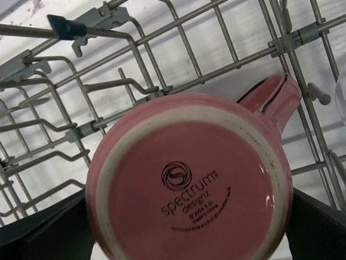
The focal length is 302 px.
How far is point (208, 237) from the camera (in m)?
0.124
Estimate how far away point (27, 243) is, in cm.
9.4
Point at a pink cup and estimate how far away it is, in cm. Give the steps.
Location: (189, 151)
Endpoints: (89, 214), (291, 174)
Span in the image = sqrt((291 - 89)^2 + (214 - 174)^2) = 206 px
Real span ≈ 8.2 cm
Distance from the camera = focal length * real span / span in the image = 302 * 8.2 / 206 = 12.0 cm
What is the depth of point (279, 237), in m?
0.122
